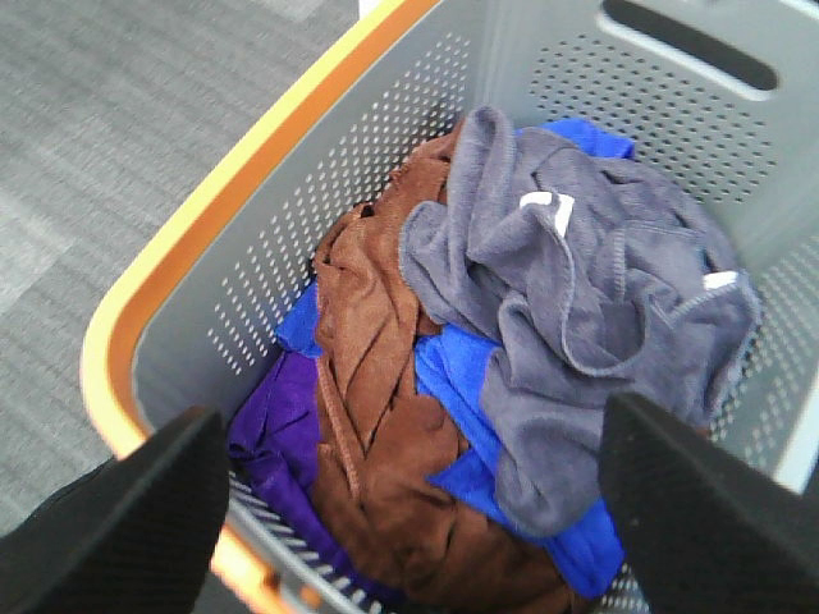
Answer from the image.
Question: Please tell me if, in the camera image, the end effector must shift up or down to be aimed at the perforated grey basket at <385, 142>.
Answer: Up

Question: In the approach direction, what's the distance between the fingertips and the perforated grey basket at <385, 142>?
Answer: 12.1in

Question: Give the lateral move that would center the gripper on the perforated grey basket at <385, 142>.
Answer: Left: 0.4in

